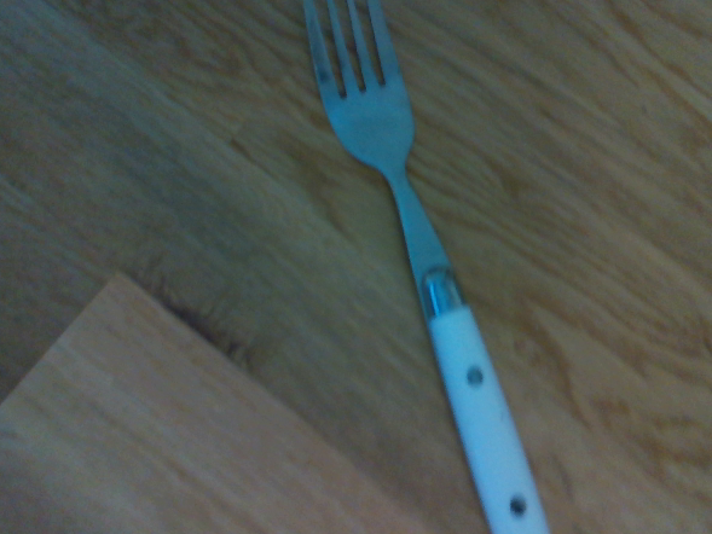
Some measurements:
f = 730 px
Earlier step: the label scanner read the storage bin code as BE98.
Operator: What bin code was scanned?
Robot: The scanned bin code was BE98.
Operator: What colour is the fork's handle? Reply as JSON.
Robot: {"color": "white"}
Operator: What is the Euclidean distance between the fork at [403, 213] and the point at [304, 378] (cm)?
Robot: 6.0
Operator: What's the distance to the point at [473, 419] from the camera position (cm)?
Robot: 21.3
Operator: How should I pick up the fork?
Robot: Grip it by the handle.
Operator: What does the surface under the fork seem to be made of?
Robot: It seems to be made of wood.
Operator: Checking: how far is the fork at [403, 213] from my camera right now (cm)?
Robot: 23.1
